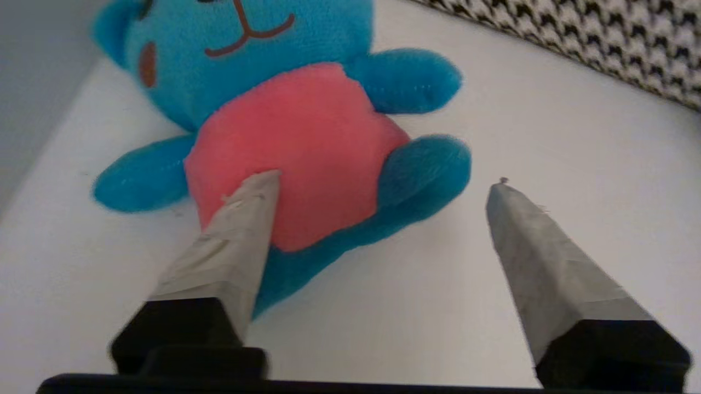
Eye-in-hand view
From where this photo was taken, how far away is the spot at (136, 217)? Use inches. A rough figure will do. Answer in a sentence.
The distance between the lens and the spot at (136, 217) is 6 in.
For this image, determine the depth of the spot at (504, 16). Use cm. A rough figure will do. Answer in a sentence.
Seen from the camera, the spot at (504, 16) lies at a depth of 28 cm.
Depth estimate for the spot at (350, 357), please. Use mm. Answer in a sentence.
The range from the camera to the spot at (350, 357) is 163 mm.
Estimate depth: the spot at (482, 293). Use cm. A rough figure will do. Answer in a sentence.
From the lens, the spot at (482, 293) is about 20 cm away.
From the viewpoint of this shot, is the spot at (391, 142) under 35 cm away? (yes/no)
yes
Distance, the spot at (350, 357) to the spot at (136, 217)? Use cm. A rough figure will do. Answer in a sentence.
The vector from the spot at (350, 357) to the spot at (136, 217) has a length of 12 cm.
